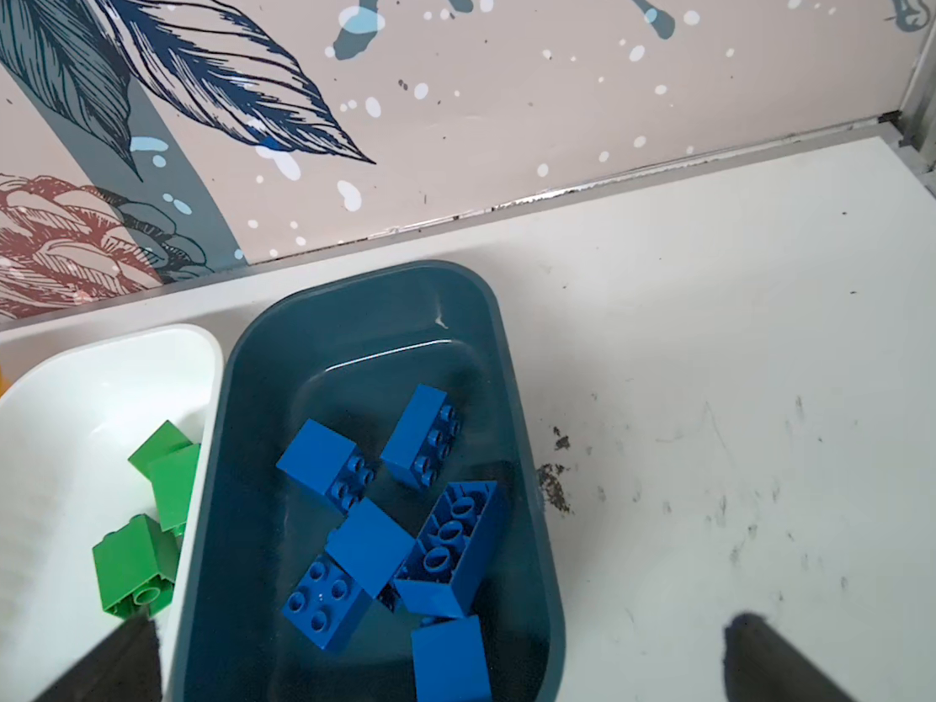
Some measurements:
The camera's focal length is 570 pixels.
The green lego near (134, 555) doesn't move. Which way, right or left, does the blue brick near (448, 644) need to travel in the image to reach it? Left.
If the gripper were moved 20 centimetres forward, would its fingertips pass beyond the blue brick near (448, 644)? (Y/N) Y.
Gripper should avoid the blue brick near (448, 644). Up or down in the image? Up.
